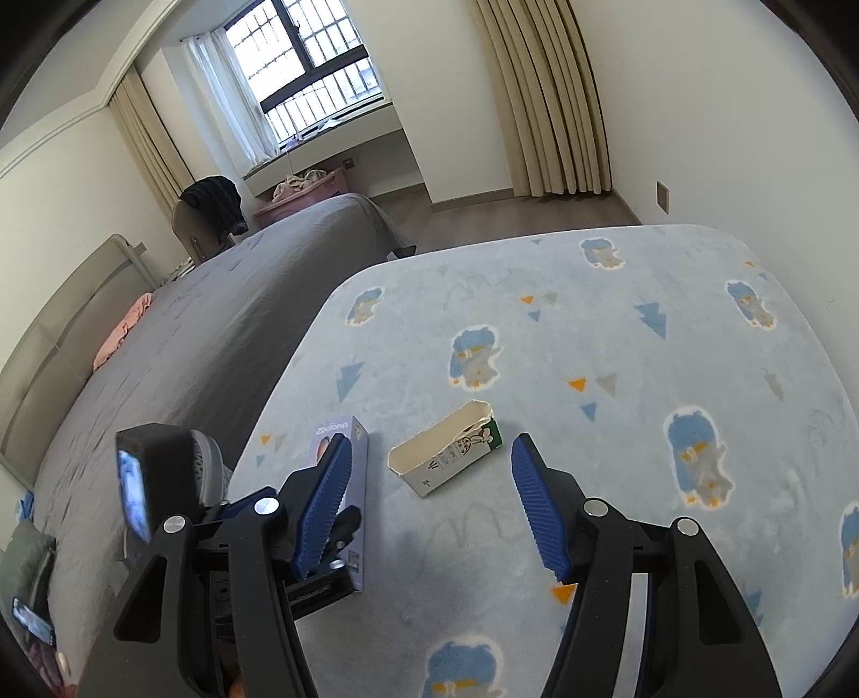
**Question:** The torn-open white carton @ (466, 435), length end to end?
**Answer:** 7.9 cm

